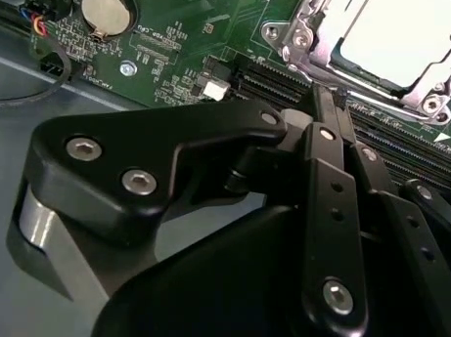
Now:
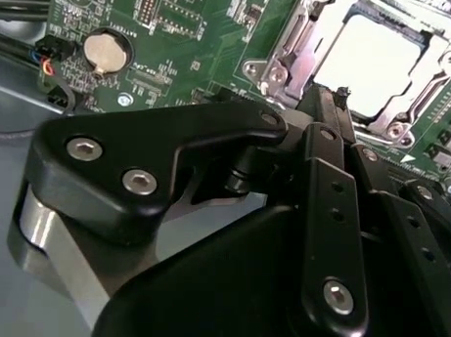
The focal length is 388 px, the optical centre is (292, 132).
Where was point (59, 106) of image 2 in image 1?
[53, 75]
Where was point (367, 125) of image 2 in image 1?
[400, 98]
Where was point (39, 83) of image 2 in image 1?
[31, 50]
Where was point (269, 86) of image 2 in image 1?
[291, 52]
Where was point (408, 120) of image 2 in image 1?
[446, 92]
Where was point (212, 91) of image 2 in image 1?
[227, 58]
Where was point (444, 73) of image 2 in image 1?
out of view
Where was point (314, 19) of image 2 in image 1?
out of view
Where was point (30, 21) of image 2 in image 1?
out of view
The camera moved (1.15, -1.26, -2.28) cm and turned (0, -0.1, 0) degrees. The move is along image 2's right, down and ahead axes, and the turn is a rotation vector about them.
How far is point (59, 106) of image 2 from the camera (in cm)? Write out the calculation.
In image 1: (53, 75)
Lens distortion: small
Corrected for the turn = (53, 75) rotated by (0, 0.1, 0) degrees = (54, 75)
Parallax in y = 75 - 106 = -31 px
Pixels from centre = 75 - 132 = -57 px
Depth = (focal length × move down - pixels from centre × move ahead) / parallax = (388 × (-1.26) - (-57) × (-2.28)) / (-31) = (-488.88 - 129.96) / (-31) = -618.84 / (-31) = 20.0 cm
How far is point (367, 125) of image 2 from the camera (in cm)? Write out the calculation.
In image 1: (400, 98)
Lens distortion: small
Corrected for the turn = (400, 98) rotated by (0, 0.1, 0) degrees = (401, 98)
Parallax in x = 401 - 367 = 34 px
Pixels from centre = 401 - 292 = 109 px
Depth = (focal length × move right - pixels from centre × move ahead) / parallax = (388 × 1.15 - 109 × (-2.28)) / 34 = (446.2 - (-248.52)) / 34 = 694.72 / 34 = 20.4 cm
